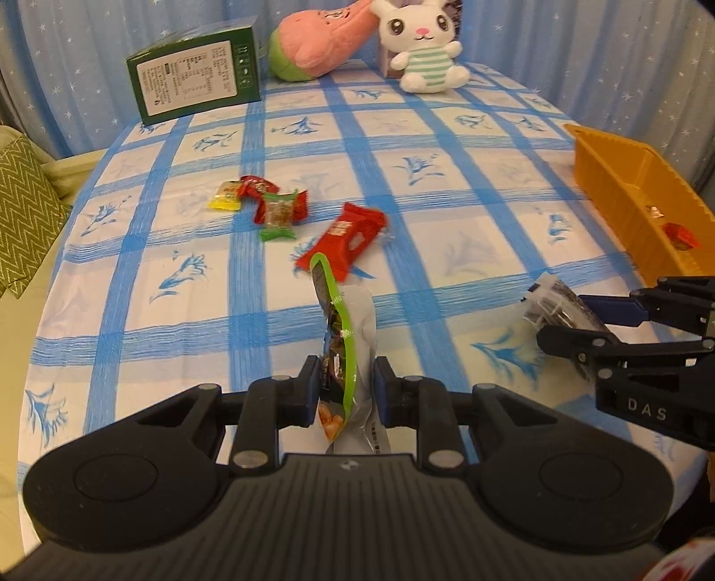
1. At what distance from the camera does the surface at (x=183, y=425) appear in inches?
2.7 inches
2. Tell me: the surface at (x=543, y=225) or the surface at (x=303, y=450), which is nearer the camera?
the surface at (x=303, y=450)
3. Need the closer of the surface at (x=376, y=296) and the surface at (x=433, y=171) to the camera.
the surface at (x=376, y=296)
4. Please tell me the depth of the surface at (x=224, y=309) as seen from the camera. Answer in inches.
9.0 inches
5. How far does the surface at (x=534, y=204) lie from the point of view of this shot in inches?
12.1 inches
